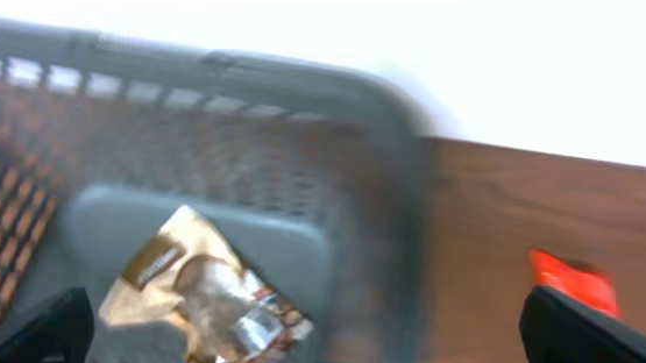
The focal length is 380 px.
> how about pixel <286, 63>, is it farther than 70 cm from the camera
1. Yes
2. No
2.
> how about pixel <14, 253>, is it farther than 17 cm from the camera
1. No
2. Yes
2.
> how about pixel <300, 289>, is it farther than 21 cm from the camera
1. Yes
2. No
1.
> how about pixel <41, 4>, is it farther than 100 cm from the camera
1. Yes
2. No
2.
